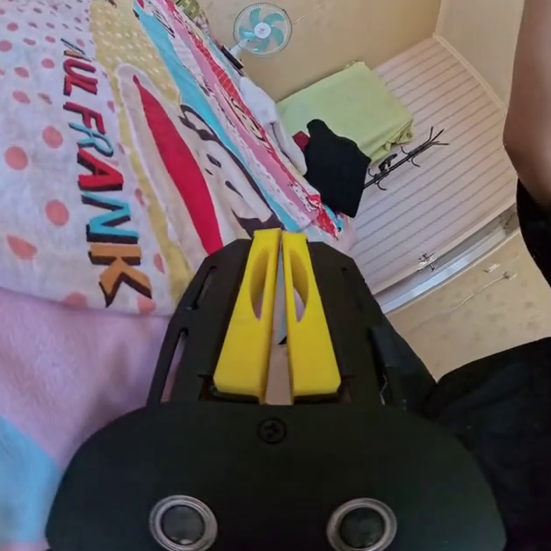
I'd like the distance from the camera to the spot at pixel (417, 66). 1.9 m
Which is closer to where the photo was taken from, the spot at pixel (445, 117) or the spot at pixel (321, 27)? The spot at pixel (321, 27)
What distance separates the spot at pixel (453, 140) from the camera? 2.0 m
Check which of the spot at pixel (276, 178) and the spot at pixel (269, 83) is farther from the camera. The spot at pixel (269, 83)
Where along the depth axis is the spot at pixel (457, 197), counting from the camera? 2.1 m
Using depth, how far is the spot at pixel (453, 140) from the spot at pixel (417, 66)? 1.0 m
